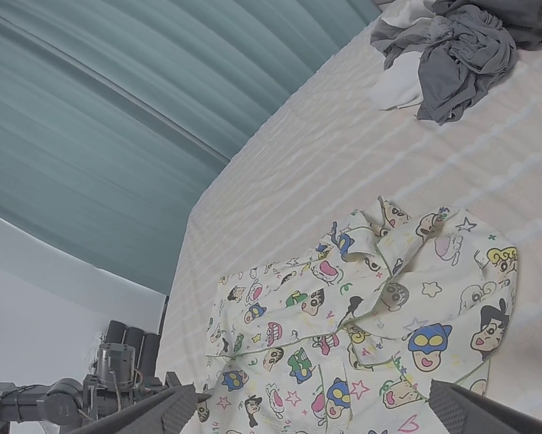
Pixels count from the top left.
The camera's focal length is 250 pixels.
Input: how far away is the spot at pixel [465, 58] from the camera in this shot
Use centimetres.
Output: 29.0
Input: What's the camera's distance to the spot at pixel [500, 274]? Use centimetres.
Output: 18.5
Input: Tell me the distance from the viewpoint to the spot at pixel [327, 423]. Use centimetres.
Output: 23.9
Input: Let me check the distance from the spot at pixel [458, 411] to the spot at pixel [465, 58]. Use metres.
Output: 0.455
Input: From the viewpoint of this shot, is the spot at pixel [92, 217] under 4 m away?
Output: yep
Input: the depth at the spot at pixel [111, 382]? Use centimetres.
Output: 29.1
